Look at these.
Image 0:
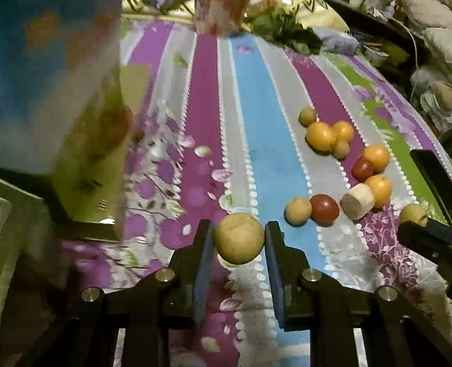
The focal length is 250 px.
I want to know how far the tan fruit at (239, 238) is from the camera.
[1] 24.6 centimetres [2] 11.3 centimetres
2
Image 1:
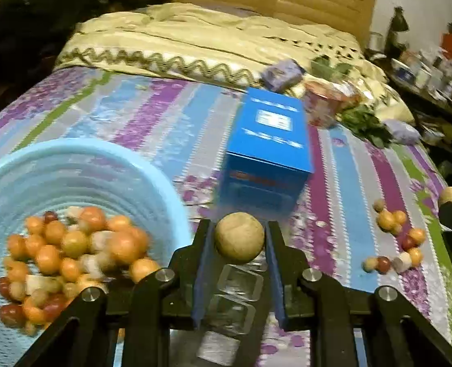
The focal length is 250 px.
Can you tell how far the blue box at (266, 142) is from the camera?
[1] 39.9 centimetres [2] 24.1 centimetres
2
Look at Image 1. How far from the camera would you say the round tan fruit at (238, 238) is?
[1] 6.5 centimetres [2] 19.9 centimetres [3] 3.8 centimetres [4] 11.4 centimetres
4
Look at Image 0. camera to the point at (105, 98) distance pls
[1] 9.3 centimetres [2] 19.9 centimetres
2
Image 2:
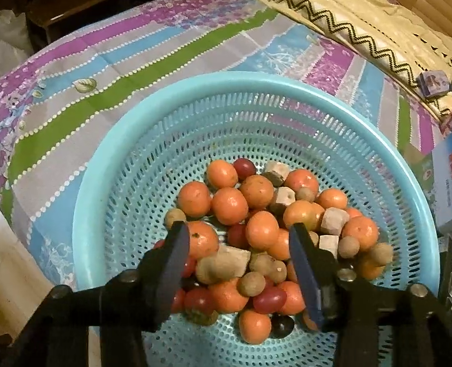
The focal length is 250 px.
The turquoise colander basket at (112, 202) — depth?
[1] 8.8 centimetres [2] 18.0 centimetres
2
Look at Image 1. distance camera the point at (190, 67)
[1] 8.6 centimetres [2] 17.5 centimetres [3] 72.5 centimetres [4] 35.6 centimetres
3
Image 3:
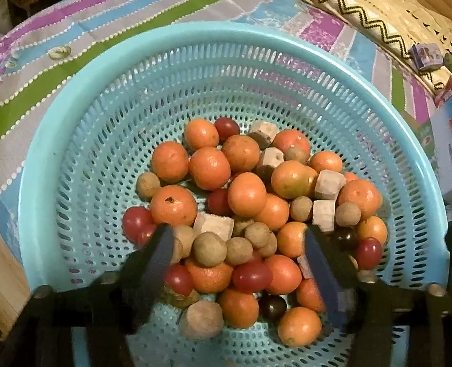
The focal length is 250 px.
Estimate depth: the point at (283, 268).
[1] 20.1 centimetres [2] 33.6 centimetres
1
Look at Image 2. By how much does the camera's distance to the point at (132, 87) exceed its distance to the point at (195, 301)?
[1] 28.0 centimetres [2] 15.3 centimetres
2
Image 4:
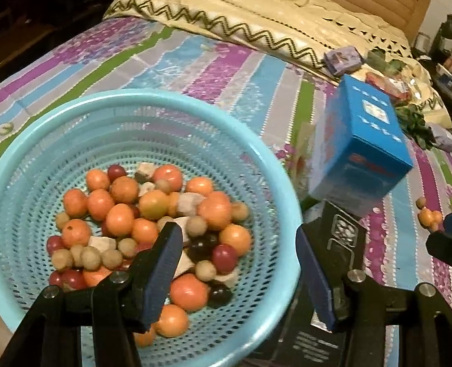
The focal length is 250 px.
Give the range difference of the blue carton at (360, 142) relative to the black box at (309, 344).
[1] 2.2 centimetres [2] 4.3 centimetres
2
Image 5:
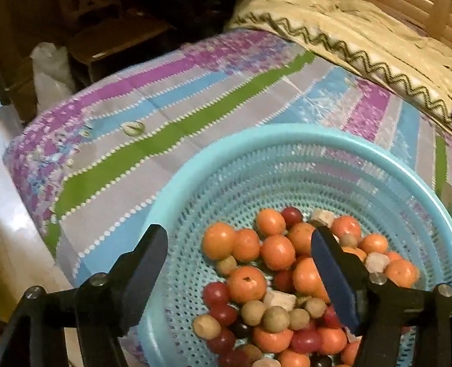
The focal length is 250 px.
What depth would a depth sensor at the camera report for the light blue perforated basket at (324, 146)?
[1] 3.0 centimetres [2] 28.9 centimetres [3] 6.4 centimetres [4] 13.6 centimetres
2
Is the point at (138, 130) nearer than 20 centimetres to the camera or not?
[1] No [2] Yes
1
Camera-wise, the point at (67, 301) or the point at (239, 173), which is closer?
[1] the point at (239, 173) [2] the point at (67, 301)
2
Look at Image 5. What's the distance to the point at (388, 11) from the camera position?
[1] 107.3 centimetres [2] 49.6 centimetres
1
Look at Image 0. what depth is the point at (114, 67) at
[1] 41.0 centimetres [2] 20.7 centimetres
2
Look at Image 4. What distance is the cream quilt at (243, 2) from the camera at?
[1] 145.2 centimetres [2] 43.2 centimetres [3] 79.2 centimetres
3
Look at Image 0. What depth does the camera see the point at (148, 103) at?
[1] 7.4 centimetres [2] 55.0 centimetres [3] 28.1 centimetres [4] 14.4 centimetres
3
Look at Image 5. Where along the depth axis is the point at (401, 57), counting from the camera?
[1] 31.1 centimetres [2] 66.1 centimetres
2
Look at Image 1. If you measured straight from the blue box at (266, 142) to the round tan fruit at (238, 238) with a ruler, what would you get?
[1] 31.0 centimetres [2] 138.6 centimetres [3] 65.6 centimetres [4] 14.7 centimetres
4
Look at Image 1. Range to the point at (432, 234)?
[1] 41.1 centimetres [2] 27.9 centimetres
1
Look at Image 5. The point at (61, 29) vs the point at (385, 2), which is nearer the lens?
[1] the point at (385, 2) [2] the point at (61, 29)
2
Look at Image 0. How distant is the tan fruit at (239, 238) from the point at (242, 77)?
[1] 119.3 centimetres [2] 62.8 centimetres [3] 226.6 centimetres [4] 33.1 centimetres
4
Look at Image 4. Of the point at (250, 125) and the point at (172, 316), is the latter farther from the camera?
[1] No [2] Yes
1
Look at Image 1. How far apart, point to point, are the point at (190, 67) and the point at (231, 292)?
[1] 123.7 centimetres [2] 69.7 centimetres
2
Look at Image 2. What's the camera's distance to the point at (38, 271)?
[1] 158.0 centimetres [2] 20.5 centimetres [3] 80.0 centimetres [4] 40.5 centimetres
2
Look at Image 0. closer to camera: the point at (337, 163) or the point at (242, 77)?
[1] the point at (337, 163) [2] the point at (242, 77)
1
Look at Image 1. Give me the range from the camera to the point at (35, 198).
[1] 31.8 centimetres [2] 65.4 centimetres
1
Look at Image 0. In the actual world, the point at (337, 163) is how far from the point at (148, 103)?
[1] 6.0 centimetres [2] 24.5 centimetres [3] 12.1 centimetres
2
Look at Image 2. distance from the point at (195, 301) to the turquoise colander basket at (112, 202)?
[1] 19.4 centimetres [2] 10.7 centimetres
2
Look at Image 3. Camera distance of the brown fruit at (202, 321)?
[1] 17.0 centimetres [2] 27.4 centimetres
1
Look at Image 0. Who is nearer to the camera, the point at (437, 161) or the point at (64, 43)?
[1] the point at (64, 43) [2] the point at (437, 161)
1
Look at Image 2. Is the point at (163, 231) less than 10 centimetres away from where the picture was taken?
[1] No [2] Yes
1
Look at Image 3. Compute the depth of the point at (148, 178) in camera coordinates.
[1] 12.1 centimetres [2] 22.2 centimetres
2
